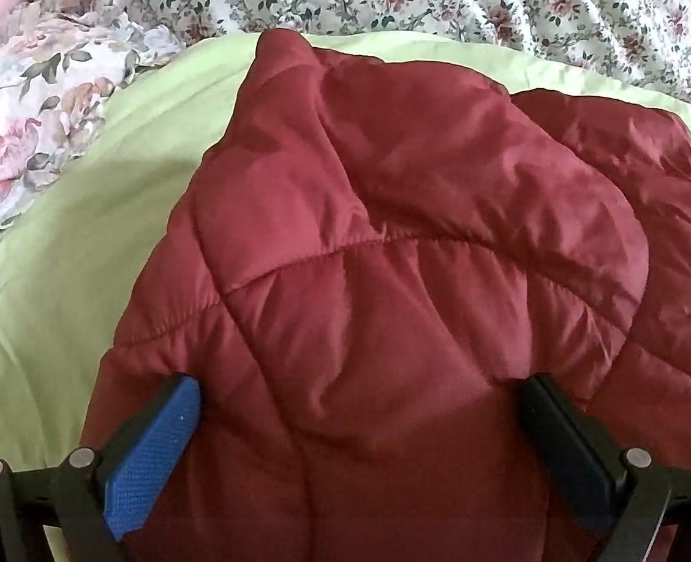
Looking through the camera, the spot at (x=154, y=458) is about 3 inches away.
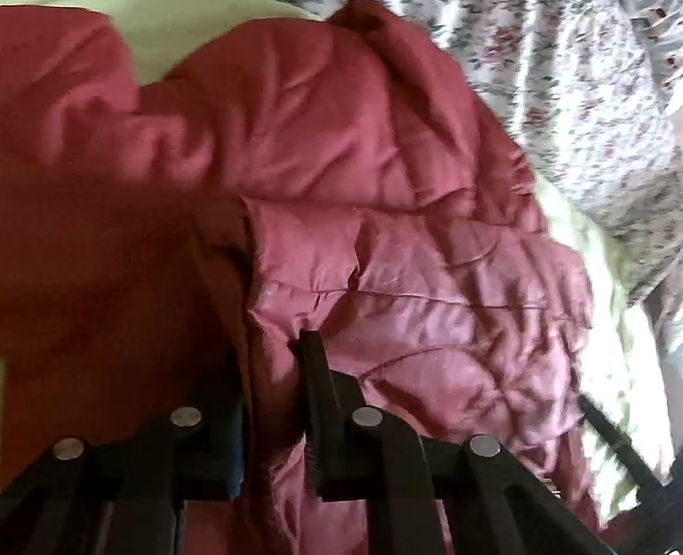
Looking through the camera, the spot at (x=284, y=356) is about 4 inches away.
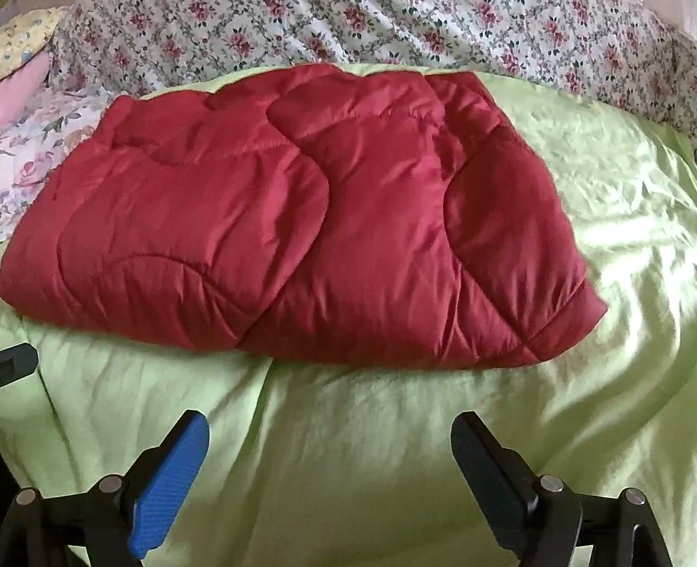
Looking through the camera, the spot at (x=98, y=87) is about 20 inches away.
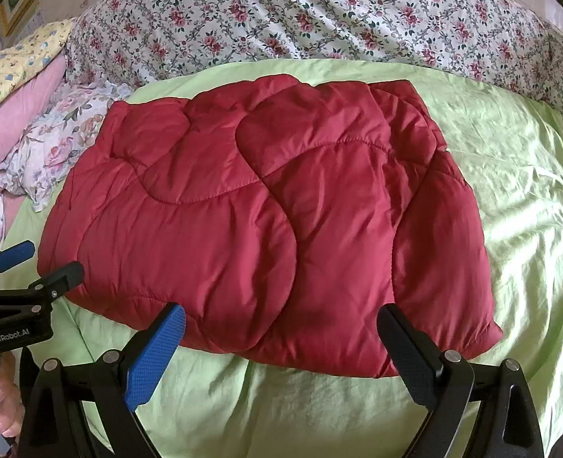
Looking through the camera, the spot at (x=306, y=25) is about 15 inches away.
